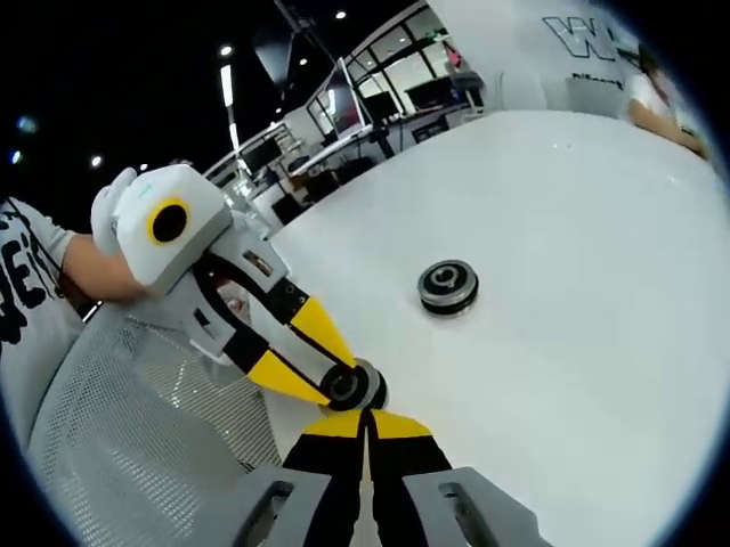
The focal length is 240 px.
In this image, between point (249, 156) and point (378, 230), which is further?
point (249, 156)

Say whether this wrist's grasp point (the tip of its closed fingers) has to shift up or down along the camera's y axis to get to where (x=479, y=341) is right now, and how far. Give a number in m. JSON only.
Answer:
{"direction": "up", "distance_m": 0.031}

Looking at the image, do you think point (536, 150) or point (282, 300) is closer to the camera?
point (282, 300)

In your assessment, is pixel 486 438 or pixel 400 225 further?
pixel 400 225

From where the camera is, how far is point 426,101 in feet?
6.771

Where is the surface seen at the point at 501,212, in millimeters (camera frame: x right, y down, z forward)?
(135, -78, 207)

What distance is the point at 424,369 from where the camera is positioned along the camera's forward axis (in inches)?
5.44

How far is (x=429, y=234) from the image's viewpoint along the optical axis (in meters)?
0.236

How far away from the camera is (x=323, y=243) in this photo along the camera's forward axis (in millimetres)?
346

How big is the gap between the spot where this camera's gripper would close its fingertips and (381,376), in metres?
0.016

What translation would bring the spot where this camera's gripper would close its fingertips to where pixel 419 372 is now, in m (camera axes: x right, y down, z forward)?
(0.028, -0.012, 0.014)

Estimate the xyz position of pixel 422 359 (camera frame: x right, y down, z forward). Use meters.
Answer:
(0.035, 0.044, 0.144)

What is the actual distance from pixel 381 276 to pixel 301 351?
0.100m

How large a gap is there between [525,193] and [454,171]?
0.148 meters

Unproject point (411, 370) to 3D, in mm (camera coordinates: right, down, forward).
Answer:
(27, 50, 142)

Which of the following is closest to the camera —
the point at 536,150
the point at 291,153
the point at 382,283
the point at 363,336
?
the point at 363,336

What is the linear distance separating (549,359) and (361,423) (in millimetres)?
104

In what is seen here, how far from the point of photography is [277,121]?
11.246 ft

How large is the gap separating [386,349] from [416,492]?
120 mm

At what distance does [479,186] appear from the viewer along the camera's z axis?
26.3 centimetres

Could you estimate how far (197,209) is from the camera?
0.103 meters

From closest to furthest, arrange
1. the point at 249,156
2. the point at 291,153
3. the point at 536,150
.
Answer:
the point at 536,150 < the point at 249,156 < the point at 291,153

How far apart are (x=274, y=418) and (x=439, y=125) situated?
6.996ft

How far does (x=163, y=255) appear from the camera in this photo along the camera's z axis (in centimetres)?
9.5

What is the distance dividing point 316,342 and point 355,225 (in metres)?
0.238

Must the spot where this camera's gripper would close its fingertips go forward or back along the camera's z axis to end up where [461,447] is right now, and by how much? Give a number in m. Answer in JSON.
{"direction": "back", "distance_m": 0.030}

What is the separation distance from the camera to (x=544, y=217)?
0.173 m
